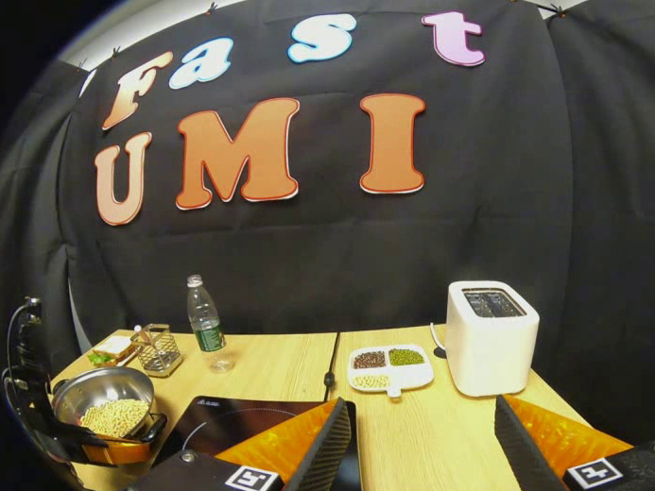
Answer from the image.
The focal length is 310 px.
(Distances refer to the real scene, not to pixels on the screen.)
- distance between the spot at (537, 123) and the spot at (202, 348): 108 cm.
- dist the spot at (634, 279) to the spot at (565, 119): 59 cm.
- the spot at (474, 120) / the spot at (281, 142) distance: 52 cm.
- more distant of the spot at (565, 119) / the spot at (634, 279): The spot at (565, 119).
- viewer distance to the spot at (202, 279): 83 cm.
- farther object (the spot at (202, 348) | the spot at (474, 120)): The spot at (474, 120).
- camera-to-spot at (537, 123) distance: 66 cm.
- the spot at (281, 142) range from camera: 75 cm.
